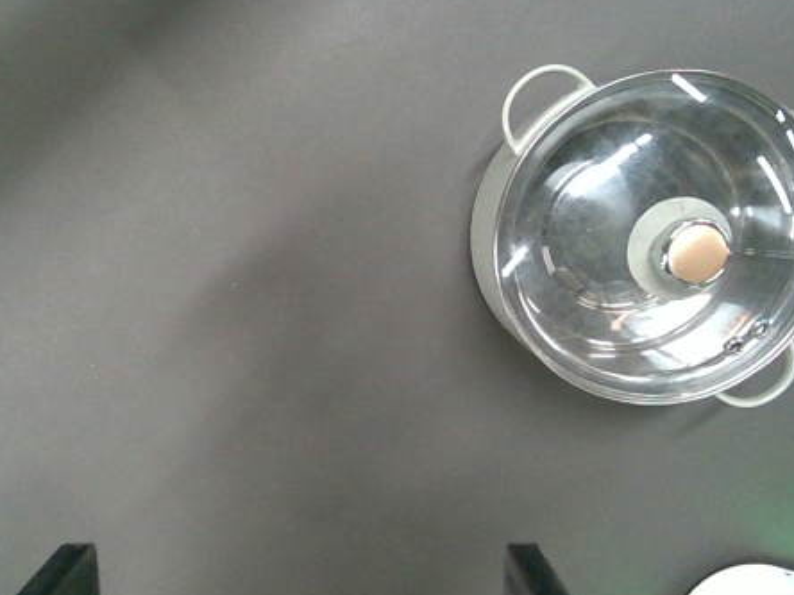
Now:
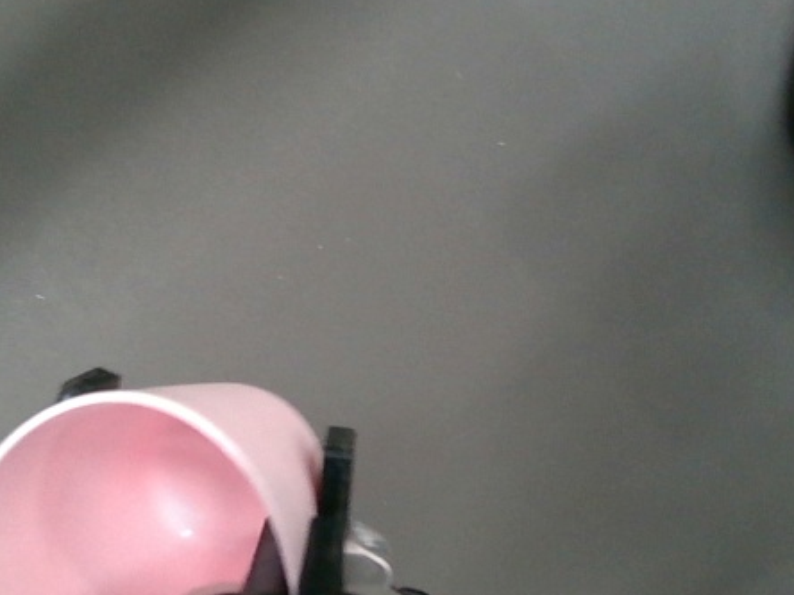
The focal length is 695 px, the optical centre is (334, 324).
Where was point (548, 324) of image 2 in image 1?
[283, 435]
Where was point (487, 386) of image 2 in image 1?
[235, 486]
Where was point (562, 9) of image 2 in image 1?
[276, 179]
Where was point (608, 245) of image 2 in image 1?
[329, 371]
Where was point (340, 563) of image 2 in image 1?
on the gripper
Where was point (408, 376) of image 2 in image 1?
[169, 475]
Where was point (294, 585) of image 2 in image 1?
moved
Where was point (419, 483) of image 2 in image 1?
[183, 566]
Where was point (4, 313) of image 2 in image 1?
out of view
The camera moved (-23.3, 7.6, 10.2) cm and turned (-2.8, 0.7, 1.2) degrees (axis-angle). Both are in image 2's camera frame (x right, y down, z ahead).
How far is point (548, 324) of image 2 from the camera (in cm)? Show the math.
Same point in image 1: (283, 435)
Lens distortion: small
Without the rotation = (283, 435) rotated by (2.8, -0.7, -1.2) degrees = (277, 402)
Shift in x = 277 − 548 = -271 px
Pixels from centre = 277 − 334 = -57 px
Depth = (focal length × move right − pixels from centre × move ahead) ÷ shift = (695 × (-23.3) − (-57) × 10.2) ÷ (-271) = (-16193.5 − (-581.4)) ÷ (-271) = -15612.1 ÷ (-271) = 57.6 cm
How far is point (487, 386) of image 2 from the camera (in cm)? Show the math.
Same point in image 1: (235, 486)
Lens distortion: small
Without the rotation = (235, 486) rotated by (2.8, -0.7, -1.2) degrees = (230, 453)
Shift in x = 230 − 487 = -257 px
Pixels from centre = 230 − 334 = -104 px
Depth = (focal length × move right − pixels from centre × move ahead) ÷ shift = (695 × (-23.3) − (-104) × 10.2) ÷ (-257) = (-16193.5 − (-1060.8)) ÷ (-257) = -15132.7 ÷ (-257) = 58.9 cm
